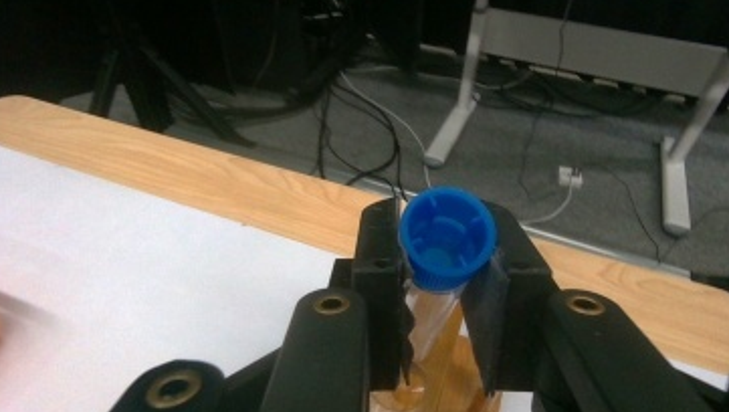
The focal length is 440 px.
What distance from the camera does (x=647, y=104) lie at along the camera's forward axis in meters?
1.740

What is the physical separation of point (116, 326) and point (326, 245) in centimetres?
15.9

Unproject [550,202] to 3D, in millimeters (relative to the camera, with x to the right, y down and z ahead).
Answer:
(571, -9, 1314)

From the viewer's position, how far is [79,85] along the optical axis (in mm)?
1363

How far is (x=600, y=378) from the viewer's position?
0.174ft

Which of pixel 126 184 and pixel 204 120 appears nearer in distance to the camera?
pixel 126 184

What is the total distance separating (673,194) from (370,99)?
1100 millimetres

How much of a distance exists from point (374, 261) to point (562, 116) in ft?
5.905

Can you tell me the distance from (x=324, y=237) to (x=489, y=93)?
1.582 meters

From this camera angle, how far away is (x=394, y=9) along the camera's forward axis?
161.0cm

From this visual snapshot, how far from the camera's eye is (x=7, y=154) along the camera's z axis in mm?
426

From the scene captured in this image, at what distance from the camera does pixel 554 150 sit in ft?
4.926

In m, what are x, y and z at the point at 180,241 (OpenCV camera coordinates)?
(-0.142, 0.028, 0.347)

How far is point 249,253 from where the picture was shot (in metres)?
0.338

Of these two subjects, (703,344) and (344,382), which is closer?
(344,382)

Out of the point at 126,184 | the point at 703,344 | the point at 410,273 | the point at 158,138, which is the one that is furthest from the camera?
the point at 158,138

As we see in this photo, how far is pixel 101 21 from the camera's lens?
132.9cm

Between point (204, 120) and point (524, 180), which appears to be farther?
point (204, 120)

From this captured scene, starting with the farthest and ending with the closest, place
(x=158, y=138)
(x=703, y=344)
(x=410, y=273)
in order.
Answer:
1. (x=158, y=138)
2. (x=703, y=344)
3. (x=410, y=273)

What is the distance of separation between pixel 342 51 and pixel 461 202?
75.05 inches

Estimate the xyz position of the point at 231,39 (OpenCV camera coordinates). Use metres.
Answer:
(-0.418, -0.525, 1.411)

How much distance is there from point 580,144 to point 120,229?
1.538m

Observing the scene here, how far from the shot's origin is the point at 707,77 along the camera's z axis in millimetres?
1252
